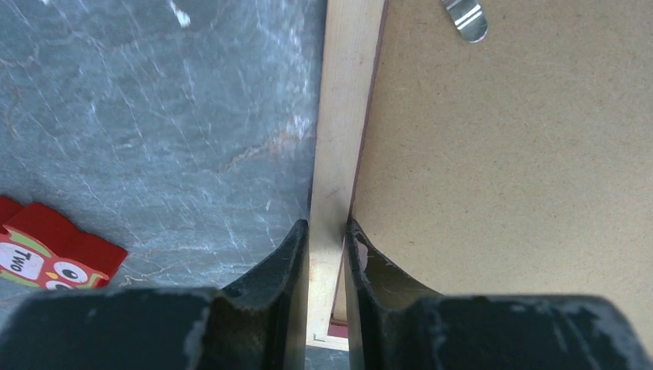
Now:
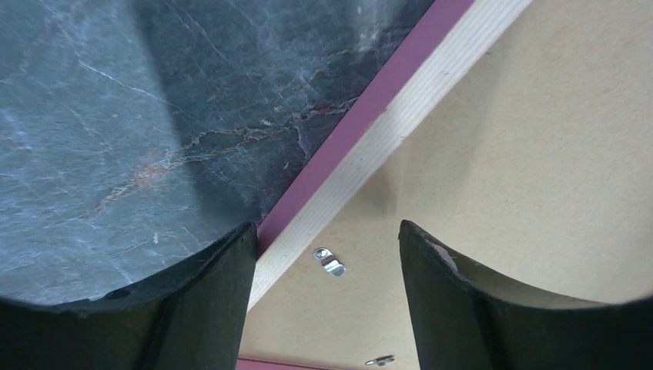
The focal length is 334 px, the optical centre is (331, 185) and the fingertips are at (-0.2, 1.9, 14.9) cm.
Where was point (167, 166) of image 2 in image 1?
[300, 136]
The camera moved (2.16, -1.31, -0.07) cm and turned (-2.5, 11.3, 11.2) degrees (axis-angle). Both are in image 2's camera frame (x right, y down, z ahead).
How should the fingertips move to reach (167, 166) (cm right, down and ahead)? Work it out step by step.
Same point in image 1: (300, 136)
Lens distortion: small
Without the rotation = (300, 136) rotated by (2.5, -11.3, -11.2) degrees = (220, 133)
Shift in x = 220 - 167 = 53 px
Pixels from centre = 220 - 331 = -111 px
Depth = (focal length * move right - pixels from centre * move ahead) / shift = (334 * 2.16 - (-111) * (-0.07)) / 53 = (721.44 - 7.77) / 53 = 713.67 / 53 = 13.5 cm
Right of the camera = (x - centre x) * depth / focal length = (167 - 331) * 13.5 / 334 = -6.6 cm
Down from the camera = (y - centre y) * depth / focal length = (166 - 185) * 13.5 / 334 = -0.8 cm
Offset = (right, down, depth) - fingertips = (-6.6, -0.8, 13.5) - (-0.2, 1.9, 14.9) = (-6.4, -2.7, -1.4) cm
Would closing now pinch that exact spot? no
